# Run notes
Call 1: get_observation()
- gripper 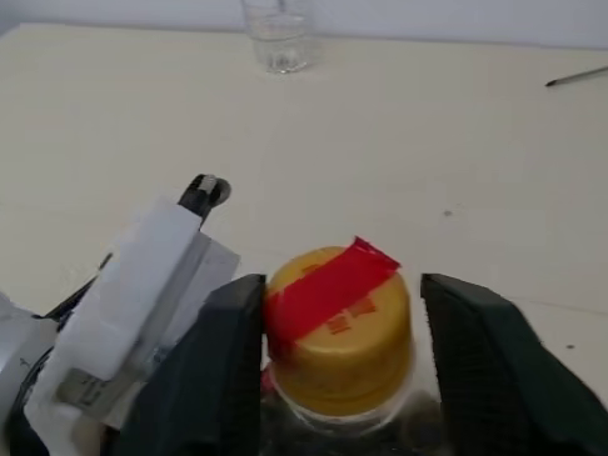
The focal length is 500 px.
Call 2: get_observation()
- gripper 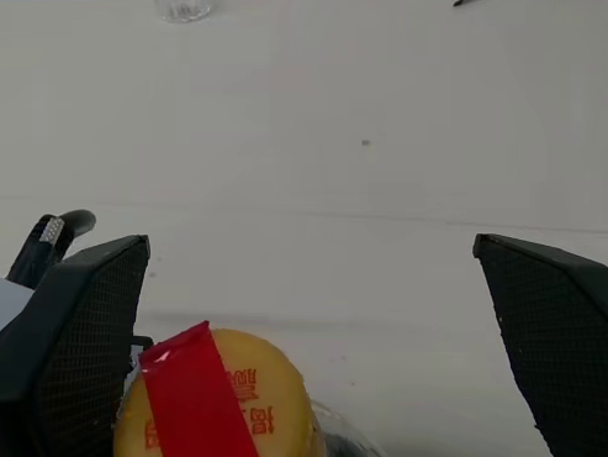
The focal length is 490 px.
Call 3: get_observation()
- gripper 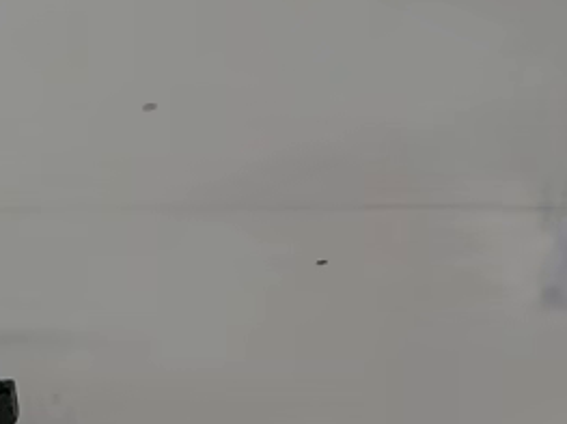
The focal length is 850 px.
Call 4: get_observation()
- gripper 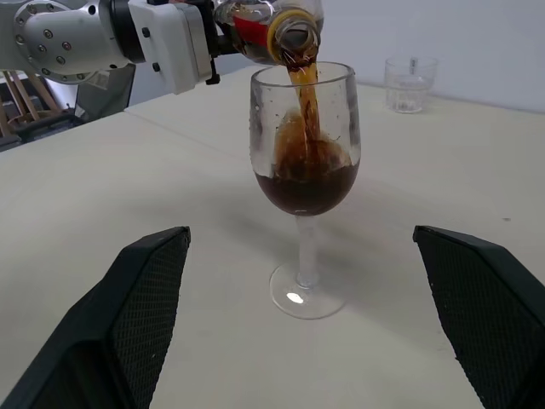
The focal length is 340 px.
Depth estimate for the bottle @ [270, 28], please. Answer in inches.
7.4 inches
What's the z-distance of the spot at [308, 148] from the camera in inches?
7.4 inches
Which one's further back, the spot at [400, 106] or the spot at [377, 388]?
The spot at [400, 106]
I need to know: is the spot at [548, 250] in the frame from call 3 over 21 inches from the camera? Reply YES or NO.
NO
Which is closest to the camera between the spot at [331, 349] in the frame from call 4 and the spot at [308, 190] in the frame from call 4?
The spot at [308, 190] in the frame from call 4
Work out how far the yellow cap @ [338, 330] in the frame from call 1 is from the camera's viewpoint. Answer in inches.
3.5 inches
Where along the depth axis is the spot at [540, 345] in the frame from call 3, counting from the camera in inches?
10.8 inches
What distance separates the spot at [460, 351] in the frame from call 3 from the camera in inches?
10.8 inches
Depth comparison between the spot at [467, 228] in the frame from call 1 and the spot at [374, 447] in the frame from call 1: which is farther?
The spot at [467, 228] in the frame from call 1
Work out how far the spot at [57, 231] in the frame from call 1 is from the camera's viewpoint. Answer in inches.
15.9 inches
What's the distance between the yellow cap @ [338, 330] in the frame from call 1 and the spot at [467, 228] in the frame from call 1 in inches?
12.0 inches
